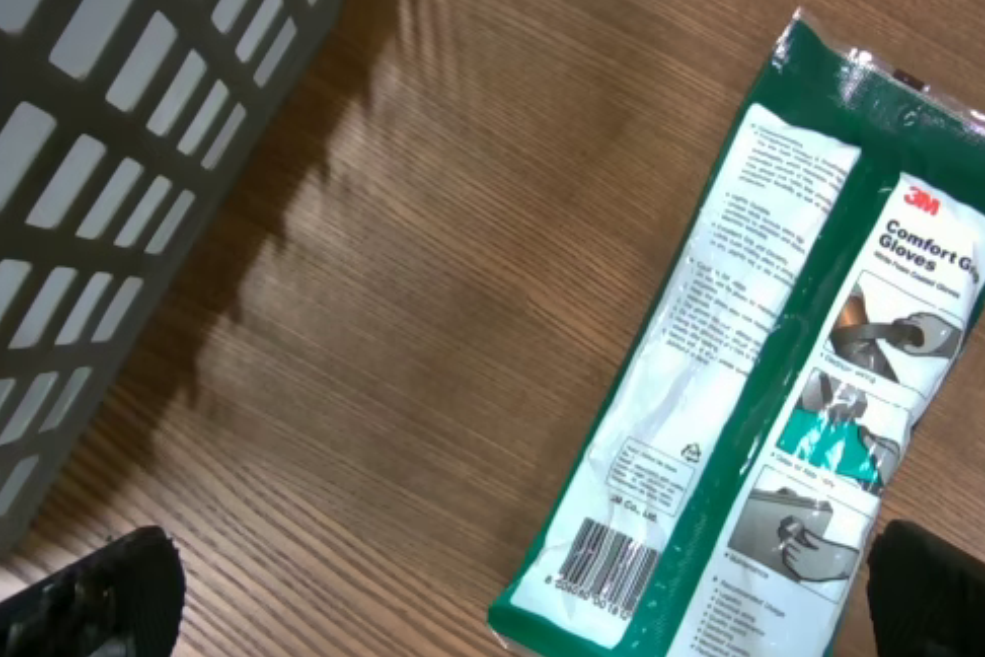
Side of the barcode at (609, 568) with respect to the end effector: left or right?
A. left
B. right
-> B
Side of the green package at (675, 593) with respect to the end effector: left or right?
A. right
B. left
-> A
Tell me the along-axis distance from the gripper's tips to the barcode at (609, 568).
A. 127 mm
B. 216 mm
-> A
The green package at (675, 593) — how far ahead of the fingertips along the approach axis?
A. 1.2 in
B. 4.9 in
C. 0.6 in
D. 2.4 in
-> B
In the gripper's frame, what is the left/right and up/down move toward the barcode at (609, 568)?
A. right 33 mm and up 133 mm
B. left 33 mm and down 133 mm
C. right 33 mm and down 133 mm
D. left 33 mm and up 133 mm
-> C
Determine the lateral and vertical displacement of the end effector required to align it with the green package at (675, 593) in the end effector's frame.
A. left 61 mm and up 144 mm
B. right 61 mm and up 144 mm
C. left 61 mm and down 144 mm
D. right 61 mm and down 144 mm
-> D
